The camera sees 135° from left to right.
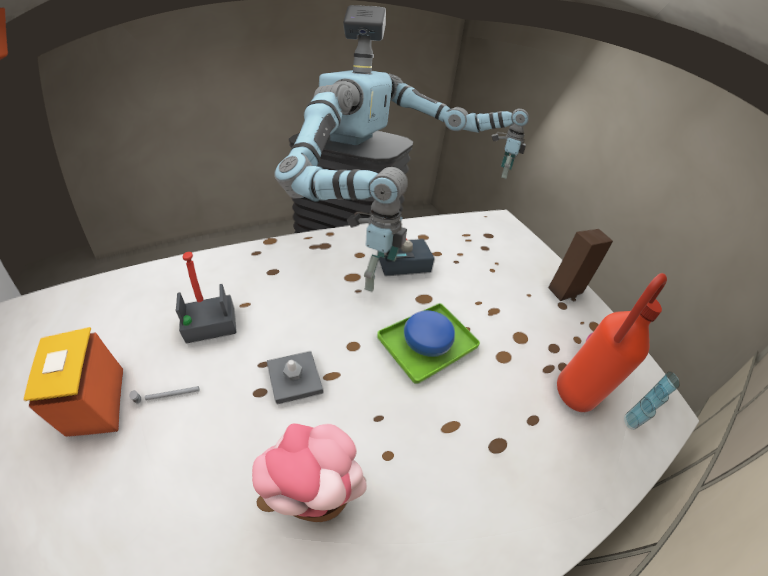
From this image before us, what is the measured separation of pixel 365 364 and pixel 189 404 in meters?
0.35

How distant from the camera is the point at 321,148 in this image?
0.75 metres

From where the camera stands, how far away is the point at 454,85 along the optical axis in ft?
7.25

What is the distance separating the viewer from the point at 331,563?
0.35 meters

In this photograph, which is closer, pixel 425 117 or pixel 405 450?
pixel 405 450

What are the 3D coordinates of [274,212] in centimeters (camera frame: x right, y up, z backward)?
(-86.7, 59.8, -244.0)

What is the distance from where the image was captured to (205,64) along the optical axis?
1.49m

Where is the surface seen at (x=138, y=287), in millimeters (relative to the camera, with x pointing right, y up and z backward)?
(-653, 1, -697)

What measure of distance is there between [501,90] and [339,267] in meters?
1.81

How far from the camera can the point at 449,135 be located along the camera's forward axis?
245.5 centimetres

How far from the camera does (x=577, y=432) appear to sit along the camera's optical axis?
1.765 ft

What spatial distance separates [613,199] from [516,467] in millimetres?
1421

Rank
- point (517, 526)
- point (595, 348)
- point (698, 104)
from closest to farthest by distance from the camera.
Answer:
point (517, 526)
point (595, 348)
point (698, 104)

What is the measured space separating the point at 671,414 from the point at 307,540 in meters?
0.87

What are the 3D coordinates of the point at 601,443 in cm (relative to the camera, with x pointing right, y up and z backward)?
(45.0, -32.2, -51.7)

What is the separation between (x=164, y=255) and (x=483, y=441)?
246.4 cm

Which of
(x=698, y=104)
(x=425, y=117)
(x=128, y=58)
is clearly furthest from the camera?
(x=425, y=117)

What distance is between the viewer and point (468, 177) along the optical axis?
236.8 cm

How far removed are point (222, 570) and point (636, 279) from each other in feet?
5.90

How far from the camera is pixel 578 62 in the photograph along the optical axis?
3.943 ft

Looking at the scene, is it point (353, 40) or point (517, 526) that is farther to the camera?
point (353, 40)

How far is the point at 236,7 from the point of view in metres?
1.31

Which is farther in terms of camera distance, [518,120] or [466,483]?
[518,120]
